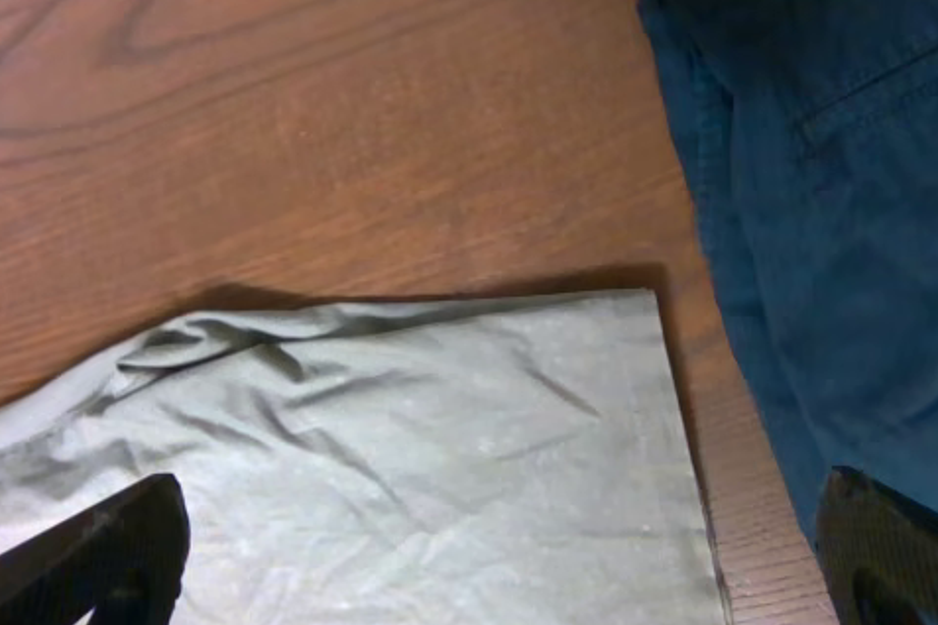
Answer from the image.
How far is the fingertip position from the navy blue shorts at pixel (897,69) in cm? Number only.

23.1

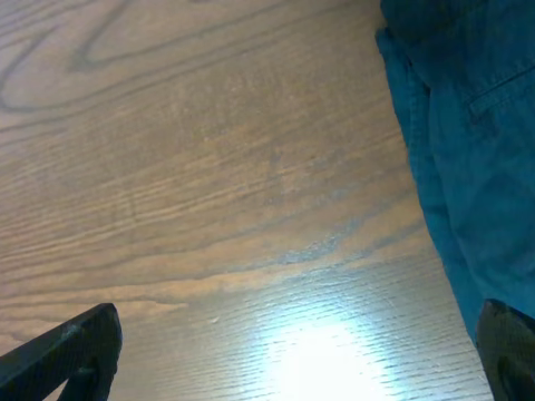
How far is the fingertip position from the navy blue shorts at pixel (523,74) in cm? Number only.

23.0

